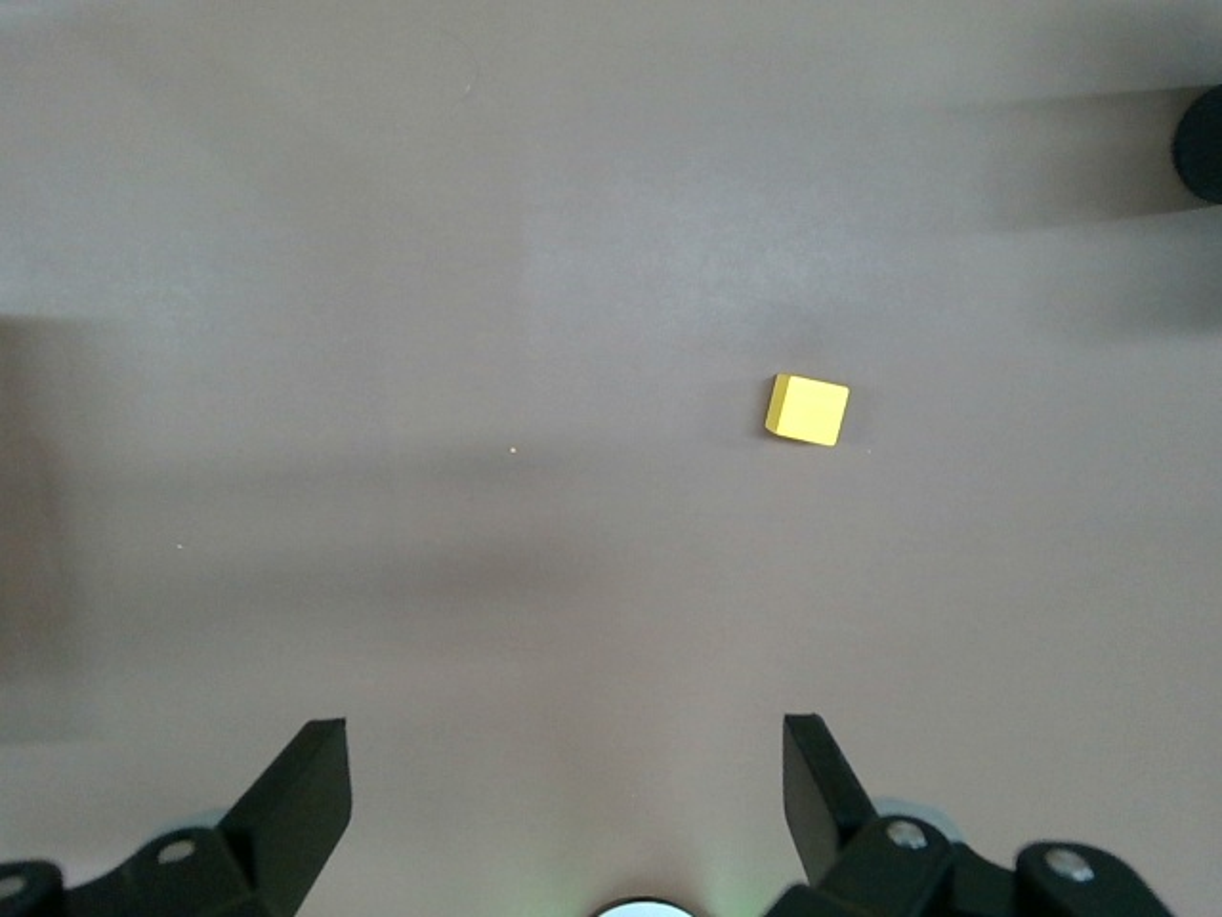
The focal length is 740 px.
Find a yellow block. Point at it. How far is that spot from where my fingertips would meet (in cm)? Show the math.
Where the fingertips would meet: at (567, 730), depth ≈ 16.4 cm
Yellow block: at (808, 405), depth ≈ 60.0 cm
Forward = object depth - fingertip depth = 60.0 - 16.4 = 43.6 cm
Right of the fingertips ≈ 16.7 cm
Down from the fingertips ≈ -10.5 cm
Straight-line distance = √(forward² + right² + down²) = √(43.6² + 16.7² + (-10.5)²) = 47.9 cm
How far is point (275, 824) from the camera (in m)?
0.117
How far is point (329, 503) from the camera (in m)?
0.660
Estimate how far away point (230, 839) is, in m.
0.111
